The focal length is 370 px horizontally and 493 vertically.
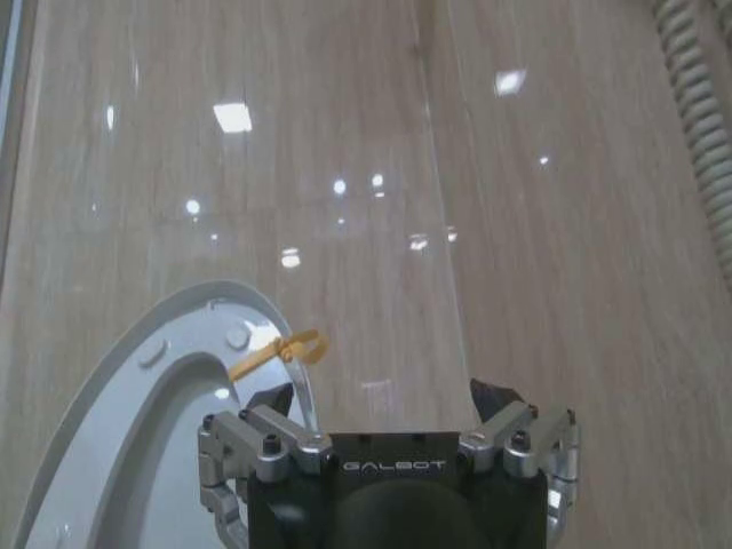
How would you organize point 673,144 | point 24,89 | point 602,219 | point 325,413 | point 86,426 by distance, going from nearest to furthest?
point 673,144, point 602,219, point 86,426, point 325,413, point 24,89

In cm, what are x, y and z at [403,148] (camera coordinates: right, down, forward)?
(7.6, -24.8, 90.0)

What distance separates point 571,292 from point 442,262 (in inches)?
17.76

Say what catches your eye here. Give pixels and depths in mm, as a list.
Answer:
- strap (280, 349): 526 mm
- lid (126, 446): 507 mm

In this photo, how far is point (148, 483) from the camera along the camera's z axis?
53.0 centimetres

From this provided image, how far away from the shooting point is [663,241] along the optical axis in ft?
0.878

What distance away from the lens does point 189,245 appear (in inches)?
32.06

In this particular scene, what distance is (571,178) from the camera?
14.52 inches

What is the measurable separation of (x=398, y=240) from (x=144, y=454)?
0.565m

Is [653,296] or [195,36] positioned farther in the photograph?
[195,36]

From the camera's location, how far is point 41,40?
95.9cm

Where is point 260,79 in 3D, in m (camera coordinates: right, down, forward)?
(-0.291, -0.394, 0.941)

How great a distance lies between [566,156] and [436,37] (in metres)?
0.552

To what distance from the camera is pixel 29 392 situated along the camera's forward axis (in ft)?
2.305

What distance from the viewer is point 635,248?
0.293 metres

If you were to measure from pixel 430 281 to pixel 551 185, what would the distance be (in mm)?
422

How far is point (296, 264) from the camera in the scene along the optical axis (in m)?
0.812

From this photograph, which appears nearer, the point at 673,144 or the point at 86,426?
the point at 673,144
